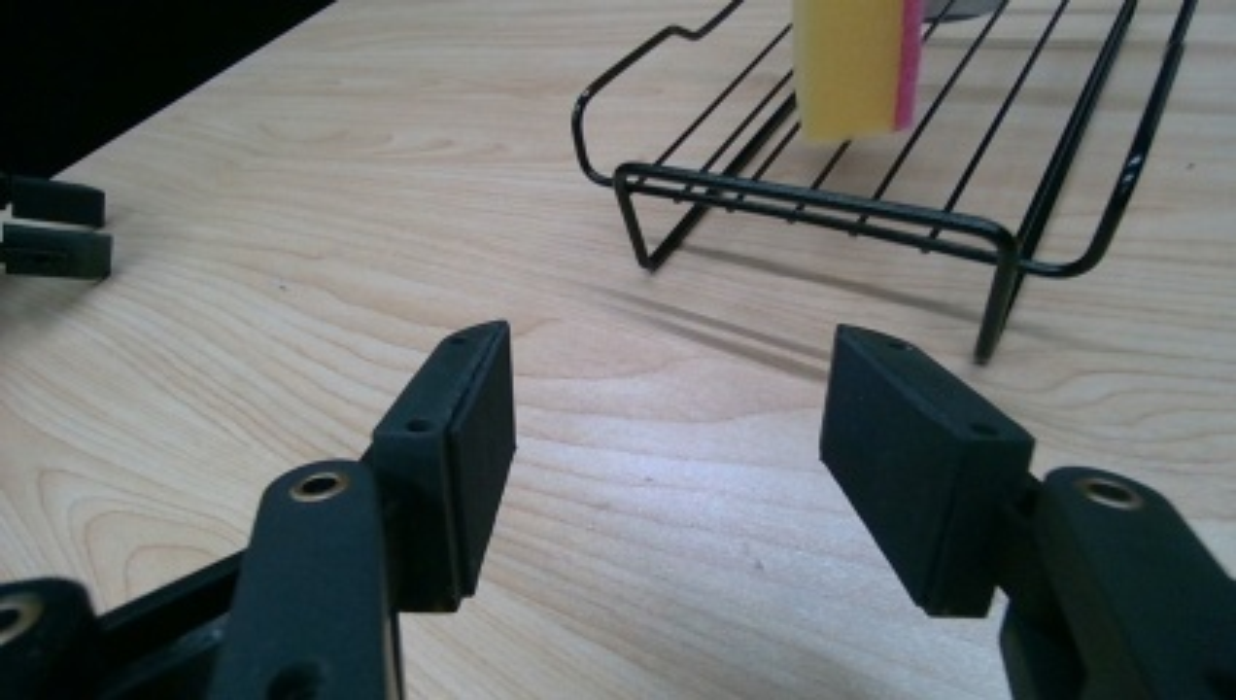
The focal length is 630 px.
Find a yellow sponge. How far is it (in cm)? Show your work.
Location: (855, 36)
Endpoints: (797, 70), (916, 70)
Size in the image = 916 - 797 = 119 px
Actual size ~ 3.1 cm
Depth = focal length * actual size / size in the image = 630 * 3.1 / 119 = 16.4 cm
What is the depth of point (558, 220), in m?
0.258
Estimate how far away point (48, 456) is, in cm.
23.8
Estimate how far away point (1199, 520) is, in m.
0.128
